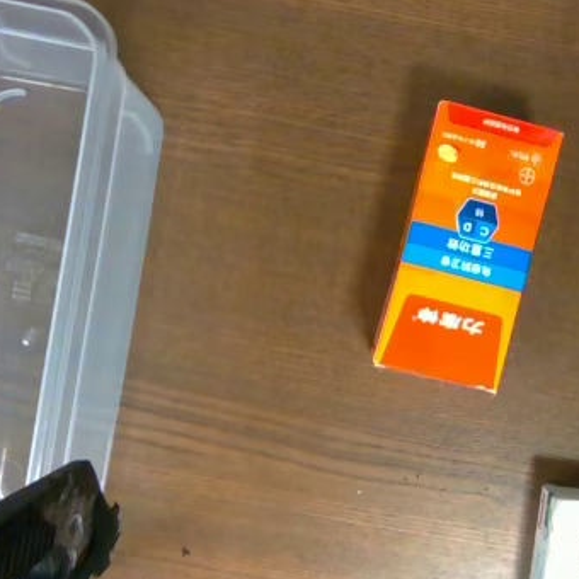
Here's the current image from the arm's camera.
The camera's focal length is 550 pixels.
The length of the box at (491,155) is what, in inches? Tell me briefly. 5.6 in, roughly.
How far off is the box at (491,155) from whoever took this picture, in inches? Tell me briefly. It's 11.5 in away.
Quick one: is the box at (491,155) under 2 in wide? no
